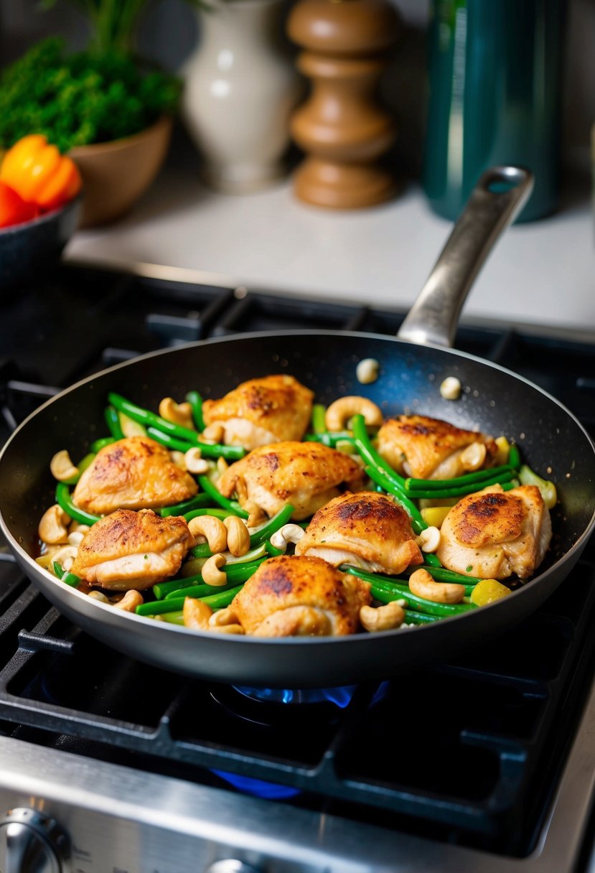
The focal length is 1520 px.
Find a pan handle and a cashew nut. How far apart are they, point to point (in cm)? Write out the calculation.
Pan handle: pixel (465, 254), depth ~ 85.2 cm
Cashew nut: pixel (350, 411), depth ~ 83.5 cm
Offset in the image plane ~ 10.9 cm
Depth offset = 85.2 - 83.5 = 1.7 cm
Distance = sqrt(offset in the image plane**2 + depth offset**2) = sqrt(10.9**2 + 1.7**2) = 11.0 cm
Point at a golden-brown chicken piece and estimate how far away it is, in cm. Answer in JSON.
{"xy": [291, 477], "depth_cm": 75.7}
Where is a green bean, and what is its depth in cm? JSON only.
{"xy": [174, 431], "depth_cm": 82.6}
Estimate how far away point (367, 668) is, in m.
0.645
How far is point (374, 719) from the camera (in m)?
0.686
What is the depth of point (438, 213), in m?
1.083
